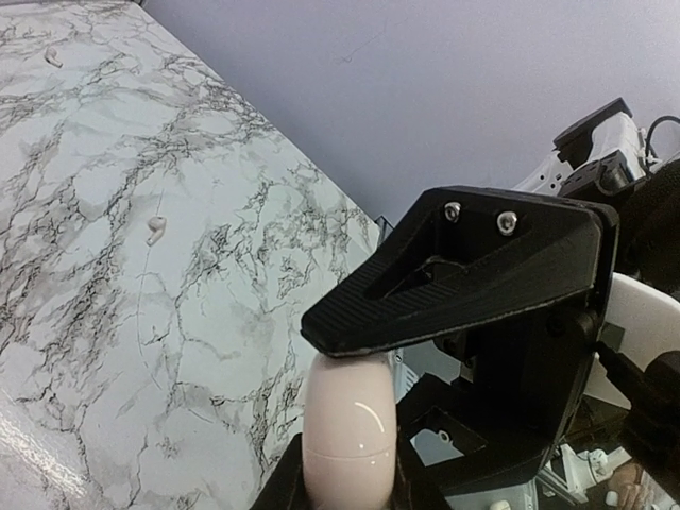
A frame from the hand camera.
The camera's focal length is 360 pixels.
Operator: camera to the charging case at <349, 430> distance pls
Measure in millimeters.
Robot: Around 65 mm.
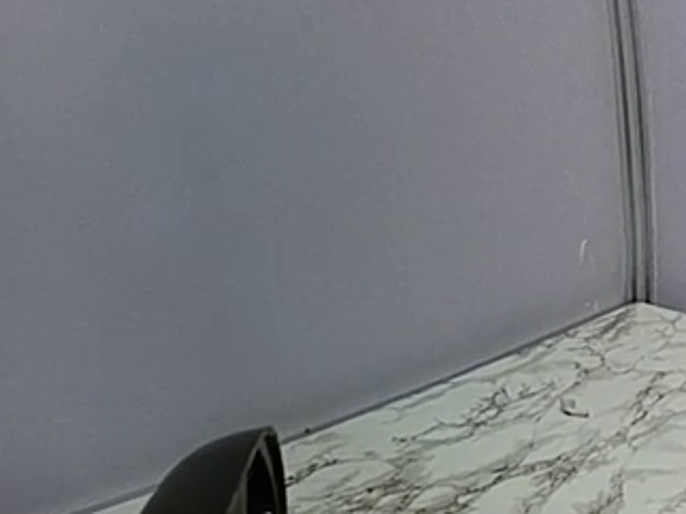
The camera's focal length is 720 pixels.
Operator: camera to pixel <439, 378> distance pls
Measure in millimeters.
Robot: Around 843 mm.
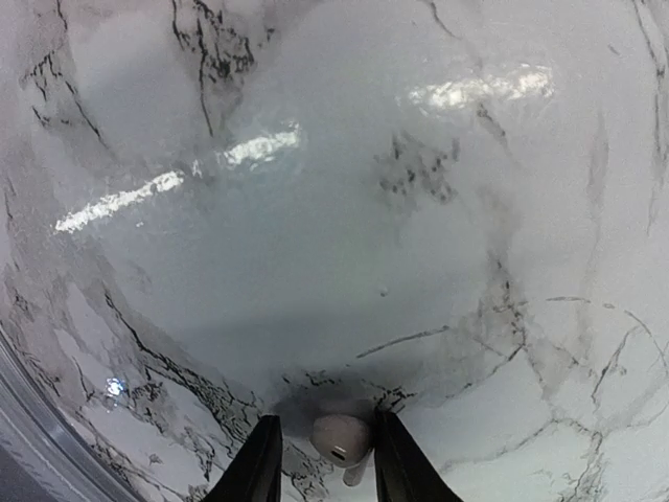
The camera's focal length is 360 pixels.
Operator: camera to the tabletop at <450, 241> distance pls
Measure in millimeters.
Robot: Around 70 mm.
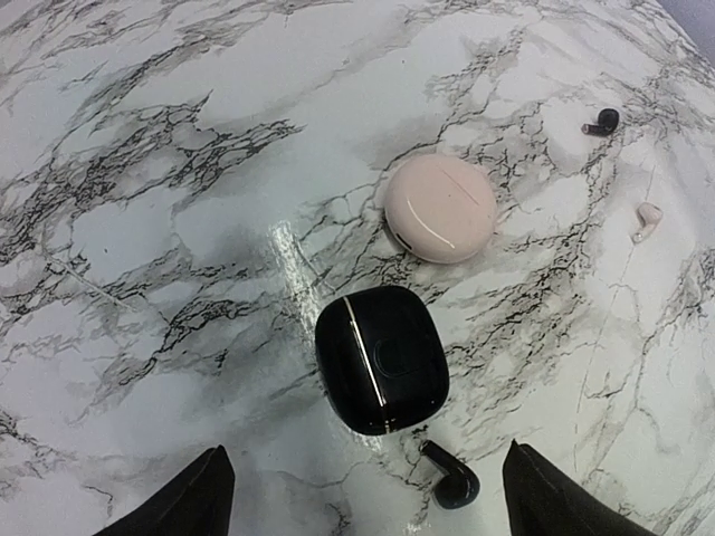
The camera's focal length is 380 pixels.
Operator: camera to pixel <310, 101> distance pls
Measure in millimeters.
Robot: Around 180 mm.
